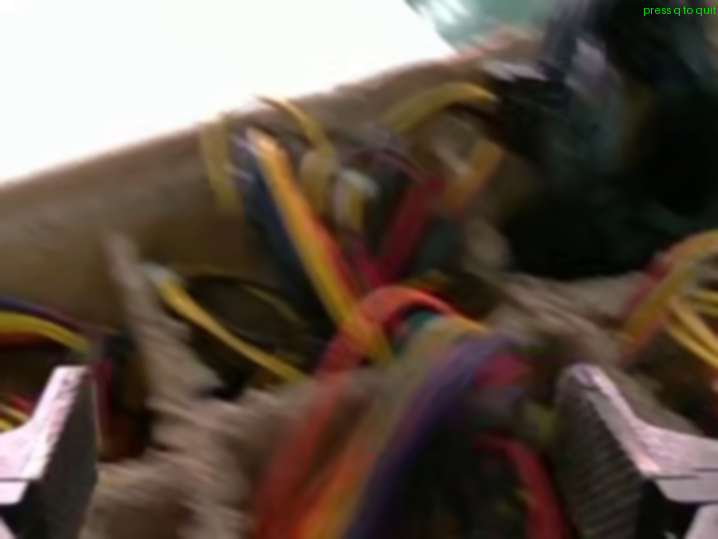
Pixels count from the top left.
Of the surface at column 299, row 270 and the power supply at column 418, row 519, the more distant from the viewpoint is the surface at column 299, row 270.
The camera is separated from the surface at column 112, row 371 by 237 mm.
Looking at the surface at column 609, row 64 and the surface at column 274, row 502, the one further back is the surface at column 609, row 64.
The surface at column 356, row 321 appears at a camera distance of 216 mm.
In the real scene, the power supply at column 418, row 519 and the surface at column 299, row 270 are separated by 69 mm, point to point.
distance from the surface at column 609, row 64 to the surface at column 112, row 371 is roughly 150 mm
